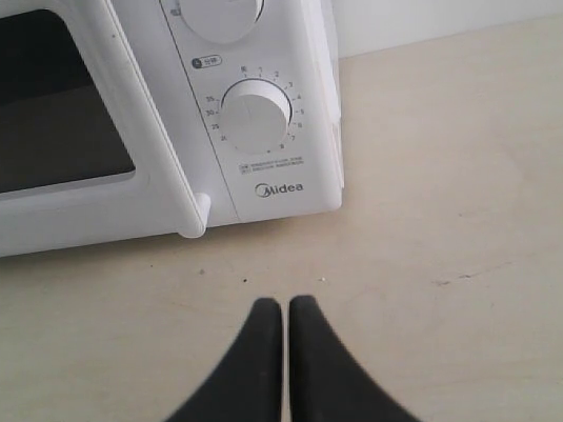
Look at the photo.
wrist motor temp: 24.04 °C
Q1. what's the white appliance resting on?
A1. a pale wood-look surface

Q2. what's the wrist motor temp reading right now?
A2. The wrist motor is at 24.04 °C.

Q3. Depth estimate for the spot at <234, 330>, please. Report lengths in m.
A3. roughly 0.351 m

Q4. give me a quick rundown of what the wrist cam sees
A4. A white appliance with a dark door window and two round knobs sits at the upper left on a pale wood-look surface. The rest of the surface is mostly bare, and the dark tips of the gripper poke in from the bottom edge.

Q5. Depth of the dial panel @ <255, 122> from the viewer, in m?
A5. roughly 0.332 m

